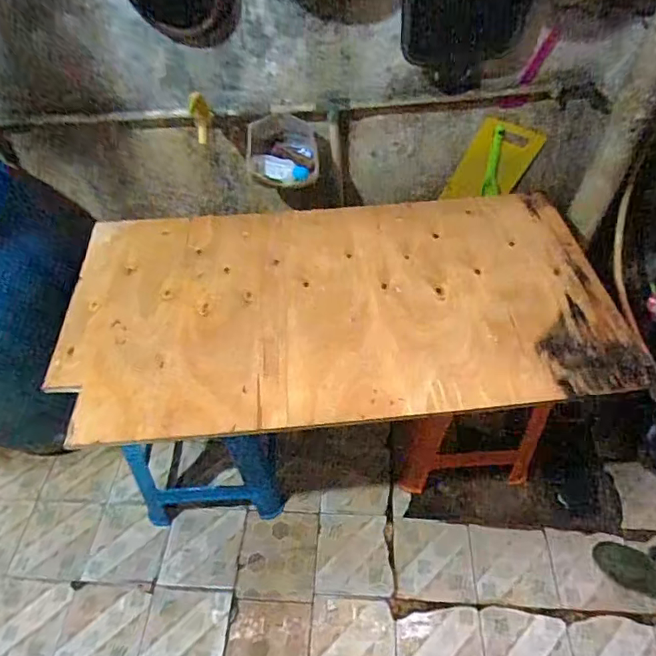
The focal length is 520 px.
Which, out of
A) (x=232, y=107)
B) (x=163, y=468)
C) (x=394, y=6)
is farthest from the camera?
(x=163, y=468)

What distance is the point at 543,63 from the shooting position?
1094 millimetres

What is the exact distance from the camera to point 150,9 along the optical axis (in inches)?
38.28

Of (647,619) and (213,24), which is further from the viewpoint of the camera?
(647,619)

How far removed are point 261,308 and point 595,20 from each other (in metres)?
0.883

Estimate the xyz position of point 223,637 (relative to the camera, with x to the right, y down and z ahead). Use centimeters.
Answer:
(-25.0, 73.7, 124.1)

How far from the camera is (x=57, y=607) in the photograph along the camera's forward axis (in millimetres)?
1283

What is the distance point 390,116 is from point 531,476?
1072 millimetres

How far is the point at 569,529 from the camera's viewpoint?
1.402 metres

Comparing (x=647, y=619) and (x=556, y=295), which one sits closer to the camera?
(x=556, y=295)

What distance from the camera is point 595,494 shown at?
1456 millimetres

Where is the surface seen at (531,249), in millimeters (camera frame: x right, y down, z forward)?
(450, -174, 1131)

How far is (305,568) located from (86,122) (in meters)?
1.200

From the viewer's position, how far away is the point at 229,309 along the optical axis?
3.340 feet

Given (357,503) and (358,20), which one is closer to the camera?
(358,20)

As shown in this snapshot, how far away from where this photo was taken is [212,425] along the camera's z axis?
0.862 meters

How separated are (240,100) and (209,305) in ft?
1.552

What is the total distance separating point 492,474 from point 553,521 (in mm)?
197

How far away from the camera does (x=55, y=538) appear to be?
136.8 centimetres

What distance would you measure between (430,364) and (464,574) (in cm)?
68.5

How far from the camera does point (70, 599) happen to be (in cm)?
129.3

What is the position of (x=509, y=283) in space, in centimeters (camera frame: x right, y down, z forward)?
(37.5, -9.3, 106.3)

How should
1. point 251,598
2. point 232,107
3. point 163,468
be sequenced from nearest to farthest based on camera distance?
point 232,107
point 251,598
point 163,468
